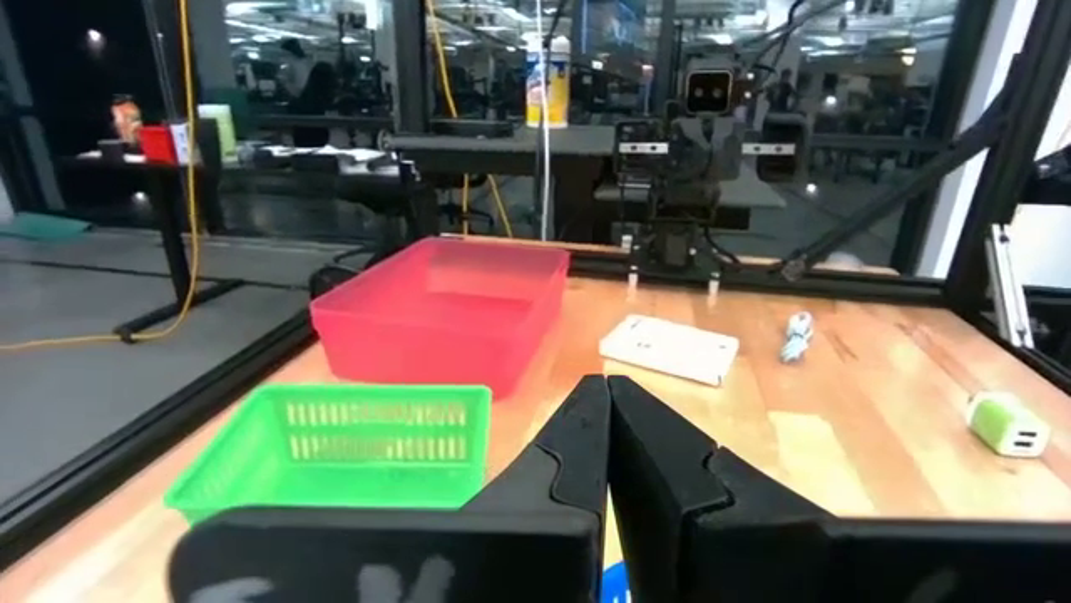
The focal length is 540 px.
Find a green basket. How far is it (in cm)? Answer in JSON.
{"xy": [322, 444], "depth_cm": 35.9}
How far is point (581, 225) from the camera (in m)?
1.075
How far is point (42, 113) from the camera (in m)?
3.622
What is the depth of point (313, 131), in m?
3.182
